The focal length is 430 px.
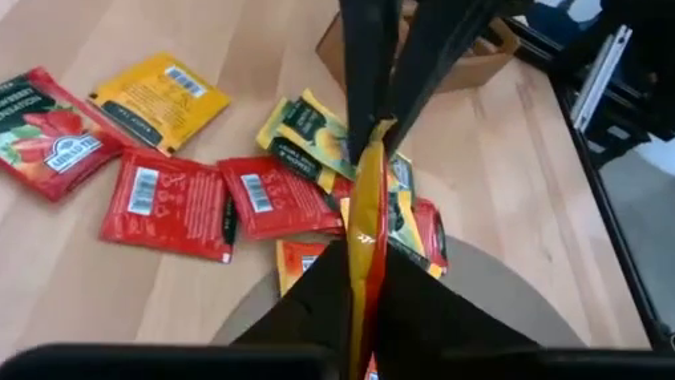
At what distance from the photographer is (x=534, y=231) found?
1.446 ft

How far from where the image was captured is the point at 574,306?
16.16 inches

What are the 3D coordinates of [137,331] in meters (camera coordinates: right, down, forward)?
(-0.103, 0.073, 0.218)

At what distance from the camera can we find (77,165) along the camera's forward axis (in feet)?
0.782

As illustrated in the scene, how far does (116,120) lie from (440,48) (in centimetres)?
22.3

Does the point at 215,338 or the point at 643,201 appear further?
the point at 643,201

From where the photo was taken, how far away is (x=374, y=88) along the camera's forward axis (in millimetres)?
133

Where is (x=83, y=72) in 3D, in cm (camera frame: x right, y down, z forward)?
(-17.1, -7.9, 27.7)

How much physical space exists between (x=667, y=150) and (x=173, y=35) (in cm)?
329.1

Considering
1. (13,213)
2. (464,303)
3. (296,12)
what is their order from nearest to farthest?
(464,303) → (13,213) → (296,12)

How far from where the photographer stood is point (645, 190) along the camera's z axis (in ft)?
8.453

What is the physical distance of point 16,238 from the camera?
0.689 ft

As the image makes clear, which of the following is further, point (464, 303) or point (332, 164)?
point (332, 164)

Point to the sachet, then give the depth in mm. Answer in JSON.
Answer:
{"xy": [363, 267], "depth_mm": 84}

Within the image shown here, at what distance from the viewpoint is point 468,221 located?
1.305ft

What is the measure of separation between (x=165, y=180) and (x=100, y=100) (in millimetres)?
70

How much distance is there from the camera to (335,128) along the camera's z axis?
35.7 cm

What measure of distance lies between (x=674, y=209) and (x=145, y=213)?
125.69 inches
